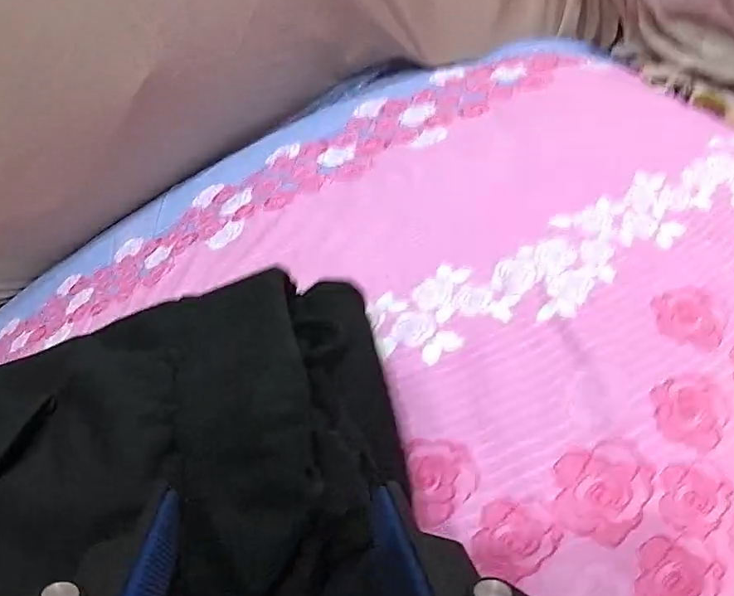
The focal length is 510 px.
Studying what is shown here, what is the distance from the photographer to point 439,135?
41.4cm

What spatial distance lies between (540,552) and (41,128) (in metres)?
0.543

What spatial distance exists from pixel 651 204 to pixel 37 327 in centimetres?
56.3

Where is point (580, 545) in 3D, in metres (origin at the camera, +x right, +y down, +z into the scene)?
(0.074, 0.077, 0.143)

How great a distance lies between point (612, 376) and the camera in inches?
7.38

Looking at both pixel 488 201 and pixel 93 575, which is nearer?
pixel 93 575

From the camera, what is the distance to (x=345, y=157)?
450 mm

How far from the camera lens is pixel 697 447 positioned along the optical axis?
0.152 m

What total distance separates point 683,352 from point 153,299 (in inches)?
14.63

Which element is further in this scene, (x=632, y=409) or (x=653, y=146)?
(x=653, y=146)

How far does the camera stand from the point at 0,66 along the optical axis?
1.197 feet

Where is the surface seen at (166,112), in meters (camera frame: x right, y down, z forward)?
(-0.202, -0.203, 0.485)

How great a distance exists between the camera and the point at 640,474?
15.4 centimetres

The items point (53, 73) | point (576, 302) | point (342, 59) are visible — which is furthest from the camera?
point (342, 59)

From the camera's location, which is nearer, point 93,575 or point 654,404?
point 93,575

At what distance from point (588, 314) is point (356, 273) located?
14.0cm

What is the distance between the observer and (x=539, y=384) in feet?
0.642

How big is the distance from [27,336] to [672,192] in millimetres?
592

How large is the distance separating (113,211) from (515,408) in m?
0.529

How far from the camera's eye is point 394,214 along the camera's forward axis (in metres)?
0.341

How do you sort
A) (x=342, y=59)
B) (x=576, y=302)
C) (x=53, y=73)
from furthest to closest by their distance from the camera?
(x=342, y=59)
(x=53, y=73)
(x=576, y=302)

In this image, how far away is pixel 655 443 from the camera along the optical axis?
0.160m

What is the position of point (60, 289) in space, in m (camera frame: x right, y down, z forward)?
(-0.350, -0.018, 0.513)
